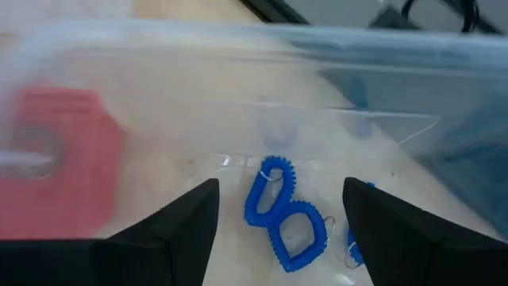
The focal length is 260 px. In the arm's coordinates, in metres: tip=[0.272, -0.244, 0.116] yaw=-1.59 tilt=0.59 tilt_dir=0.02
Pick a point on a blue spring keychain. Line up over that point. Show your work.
Blue spring keychain: pixel (284, 207)
Spot straight below the gripper: (270, 197)
Gap right in the picture ≈ 0.012 m
Gap up in the picture ≈ -0.009 m
Picture right, in the arm's axes = (cos(yaw), sin(yaw)) = (cos(-1.59), sin(-1.59)) = (-0.019, -1.000)
Picture up, in the arm's axes = (-sin(yaw), cos(yaw)) = (1.000, -0.019)
Move = gap right × picture right + gap up × picture up = 0.012 × (-0.019, -1.000) + (-0.009) × (1.000, -0.019) = (-0.009, -0.012) m
New position = tip + move = (0.272, -0.244) + (-0.009, -0.012) = (0.263, -0.256) m
Length of the move = √((-0.009)² + (-0.012)²) = 0.015 m
Lined up before the move (within 0.02 m)? 0.015 < 0.02, so yes
